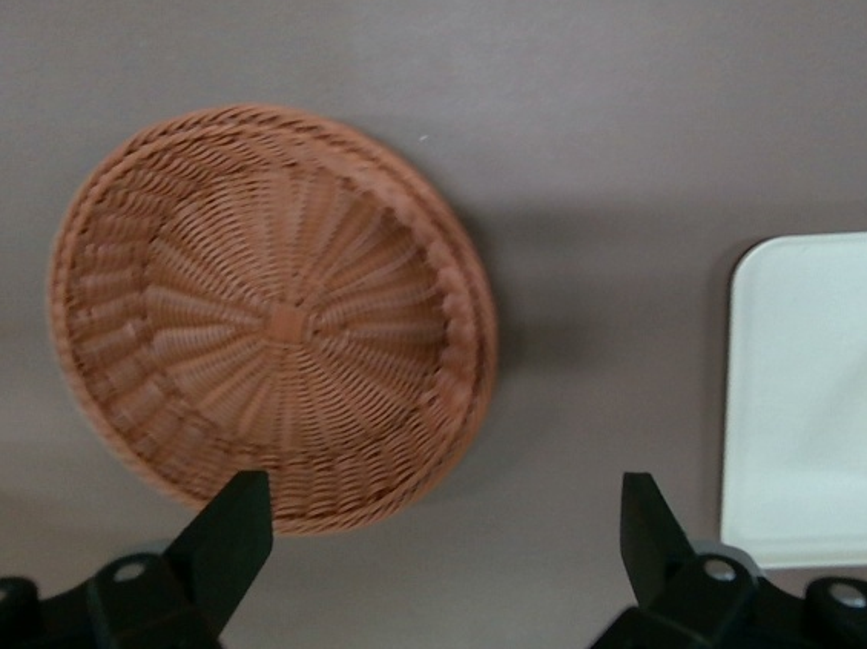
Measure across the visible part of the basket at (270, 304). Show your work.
Physical size ≈ 28.7 cm
Edge pixels: (56, 248), (492, 385)
Size in pixels = √((492 − 56)² + (385 − 248)²) = 457 px
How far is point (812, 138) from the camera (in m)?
0.391
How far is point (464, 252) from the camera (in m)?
0.358
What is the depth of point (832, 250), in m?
0.408
